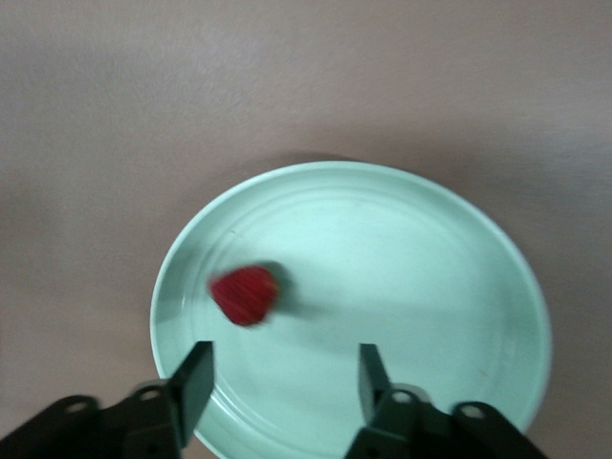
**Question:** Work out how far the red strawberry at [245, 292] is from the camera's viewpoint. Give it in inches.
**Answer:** Roughly 7.1 in from the viewpoint.

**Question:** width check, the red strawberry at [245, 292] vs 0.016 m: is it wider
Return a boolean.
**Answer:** True

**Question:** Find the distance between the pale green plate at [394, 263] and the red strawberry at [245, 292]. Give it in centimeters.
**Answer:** My estimate is 7.7 cm.

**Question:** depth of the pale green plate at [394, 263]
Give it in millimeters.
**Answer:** The camera is 190 mm from the pale green plate at [394, 263].

